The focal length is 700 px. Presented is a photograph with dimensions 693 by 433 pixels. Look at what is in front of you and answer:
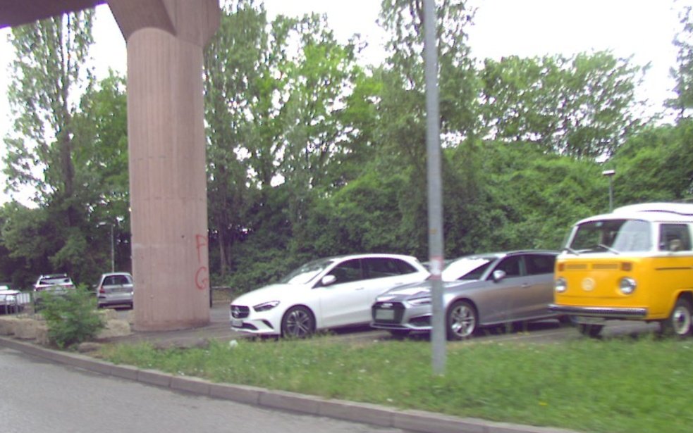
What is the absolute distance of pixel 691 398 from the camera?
7167 mm

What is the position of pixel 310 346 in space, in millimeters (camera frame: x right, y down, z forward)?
(-582, 2030, 11196)

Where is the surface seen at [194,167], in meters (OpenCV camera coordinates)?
(-3.84, -1.21, 17.63)

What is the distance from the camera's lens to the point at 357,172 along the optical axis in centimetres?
3889

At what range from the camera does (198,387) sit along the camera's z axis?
9765mm

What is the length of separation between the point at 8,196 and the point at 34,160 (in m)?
3.49

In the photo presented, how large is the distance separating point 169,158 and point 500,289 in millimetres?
8973

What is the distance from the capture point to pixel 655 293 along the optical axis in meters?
10.3

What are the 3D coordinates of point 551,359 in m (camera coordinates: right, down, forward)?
(2.45, 1.70, 8.76)

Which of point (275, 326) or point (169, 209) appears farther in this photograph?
point (169, 209)

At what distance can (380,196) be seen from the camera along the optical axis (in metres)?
34.6

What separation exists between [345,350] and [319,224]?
22693 mm

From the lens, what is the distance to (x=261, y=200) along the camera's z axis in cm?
4255

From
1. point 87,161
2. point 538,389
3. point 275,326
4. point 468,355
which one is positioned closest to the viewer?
point 538,389

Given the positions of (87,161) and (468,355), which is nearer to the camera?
(468,355)

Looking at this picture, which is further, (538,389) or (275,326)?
(275,326)

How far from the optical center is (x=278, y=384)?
9002 millimetres

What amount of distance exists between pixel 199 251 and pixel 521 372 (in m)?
11.2

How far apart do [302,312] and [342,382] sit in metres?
4.91

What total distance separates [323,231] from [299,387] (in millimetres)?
24758

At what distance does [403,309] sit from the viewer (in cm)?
1184

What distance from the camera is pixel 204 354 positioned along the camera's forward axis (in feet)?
36.3

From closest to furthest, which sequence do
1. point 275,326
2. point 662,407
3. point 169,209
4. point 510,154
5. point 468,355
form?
1. point 662,407
2. point 468,355
3. point 275,326
4. point 169,209
5. point 510,154
